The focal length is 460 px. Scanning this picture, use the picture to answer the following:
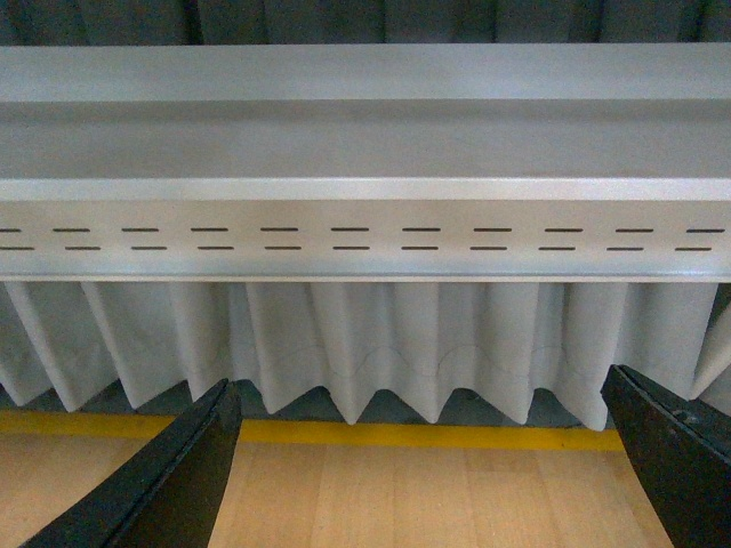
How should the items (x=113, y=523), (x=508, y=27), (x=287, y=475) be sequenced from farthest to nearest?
1. (x=287, y=475)
2. (x=508, y=27)
3. (x=113, y=523)

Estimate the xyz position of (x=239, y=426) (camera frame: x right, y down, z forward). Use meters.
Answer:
(-0.028, 0.033, 0.102)

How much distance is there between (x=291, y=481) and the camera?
2.380ft

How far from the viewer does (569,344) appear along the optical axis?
0.76m

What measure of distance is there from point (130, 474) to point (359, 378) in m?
0.72

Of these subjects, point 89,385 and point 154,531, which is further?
point 89,385

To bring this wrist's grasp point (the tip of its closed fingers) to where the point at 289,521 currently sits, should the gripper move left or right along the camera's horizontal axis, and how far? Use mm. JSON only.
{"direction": "left", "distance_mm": 123}

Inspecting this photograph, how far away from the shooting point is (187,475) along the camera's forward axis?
0.253 ft

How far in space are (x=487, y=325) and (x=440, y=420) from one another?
0.600ft

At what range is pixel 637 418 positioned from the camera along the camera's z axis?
8.8 cm

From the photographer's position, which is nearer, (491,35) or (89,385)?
(491,35)

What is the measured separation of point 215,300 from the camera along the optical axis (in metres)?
0.76

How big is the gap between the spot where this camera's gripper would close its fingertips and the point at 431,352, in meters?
0.68

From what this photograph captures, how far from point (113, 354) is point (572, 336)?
77.9cm

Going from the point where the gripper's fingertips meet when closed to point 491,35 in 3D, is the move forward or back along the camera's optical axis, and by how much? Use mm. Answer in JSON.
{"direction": "forward", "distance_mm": 461}

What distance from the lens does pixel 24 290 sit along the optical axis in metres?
0.72

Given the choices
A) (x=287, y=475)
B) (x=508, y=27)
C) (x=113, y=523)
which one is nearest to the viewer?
(x=113, y=523)

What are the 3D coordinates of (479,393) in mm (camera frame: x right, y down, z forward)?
(196, 197, 787)

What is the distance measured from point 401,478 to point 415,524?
71 mm

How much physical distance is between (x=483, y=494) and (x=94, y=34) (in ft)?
2.75

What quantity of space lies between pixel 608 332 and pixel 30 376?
973 millimetres

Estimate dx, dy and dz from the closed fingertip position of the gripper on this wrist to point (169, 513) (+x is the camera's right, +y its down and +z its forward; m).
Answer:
(-0.039, 0.015, -0.028)

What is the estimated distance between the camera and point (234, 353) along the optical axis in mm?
824

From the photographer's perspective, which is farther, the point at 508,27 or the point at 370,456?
the point at 370,456

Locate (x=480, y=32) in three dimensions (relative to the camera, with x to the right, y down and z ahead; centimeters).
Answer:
(13.9, -30.1, 54.9)

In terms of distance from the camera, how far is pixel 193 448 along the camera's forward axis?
0.08 metres

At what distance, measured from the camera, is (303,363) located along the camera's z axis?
0.82 metres
